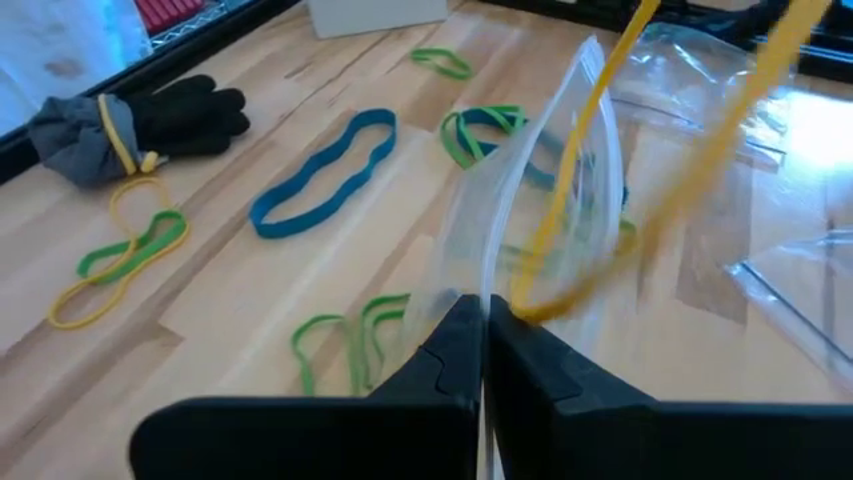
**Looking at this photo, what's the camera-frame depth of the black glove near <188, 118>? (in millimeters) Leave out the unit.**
347

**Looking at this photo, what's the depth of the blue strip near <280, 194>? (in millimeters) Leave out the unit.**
328

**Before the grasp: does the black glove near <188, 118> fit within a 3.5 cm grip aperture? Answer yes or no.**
No

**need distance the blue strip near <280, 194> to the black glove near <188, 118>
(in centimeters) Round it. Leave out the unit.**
11

